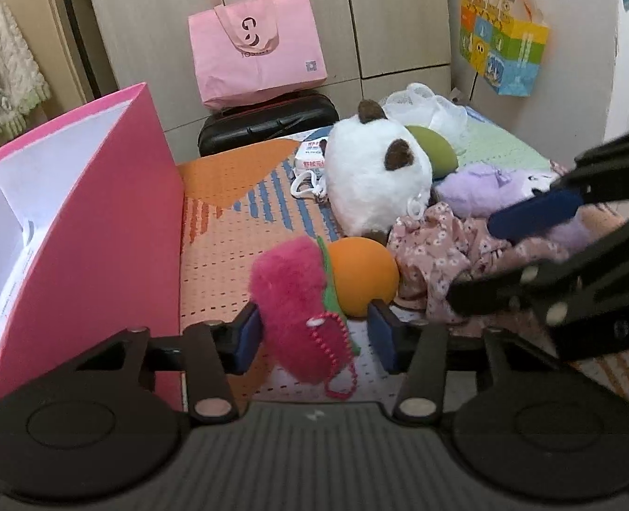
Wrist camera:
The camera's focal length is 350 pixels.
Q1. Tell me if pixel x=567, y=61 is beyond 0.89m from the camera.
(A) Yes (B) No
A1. B

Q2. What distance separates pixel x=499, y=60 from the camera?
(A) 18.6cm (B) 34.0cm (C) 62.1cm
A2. C

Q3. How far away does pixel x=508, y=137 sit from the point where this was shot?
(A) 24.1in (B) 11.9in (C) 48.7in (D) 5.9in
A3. B

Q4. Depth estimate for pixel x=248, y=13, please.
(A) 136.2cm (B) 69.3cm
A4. B

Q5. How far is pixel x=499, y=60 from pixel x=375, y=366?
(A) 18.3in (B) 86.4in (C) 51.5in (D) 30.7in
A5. D

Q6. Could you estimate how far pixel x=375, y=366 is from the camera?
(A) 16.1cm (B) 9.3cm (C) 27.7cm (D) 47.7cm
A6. A

